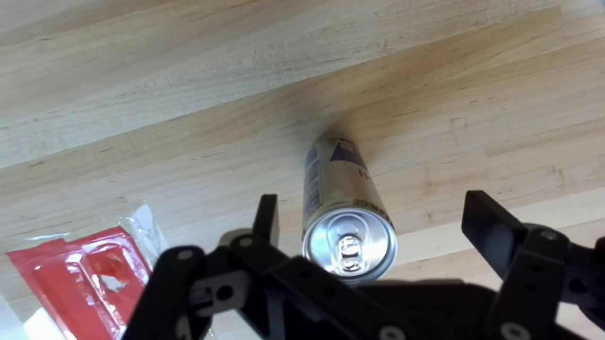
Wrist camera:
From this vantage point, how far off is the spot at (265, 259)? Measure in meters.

Approx. 0.102 m.

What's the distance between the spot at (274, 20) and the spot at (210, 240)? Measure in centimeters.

Approx. 21.3 cm.

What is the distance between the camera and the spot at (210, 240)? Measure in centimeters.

Approx. 34.2 cm.

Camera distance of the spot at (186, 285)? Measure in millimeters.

Approx. 93 mm.

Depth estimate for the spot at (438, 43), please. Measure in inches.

Approx. 10.9 in.

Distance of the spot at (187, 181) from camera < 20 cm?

No.

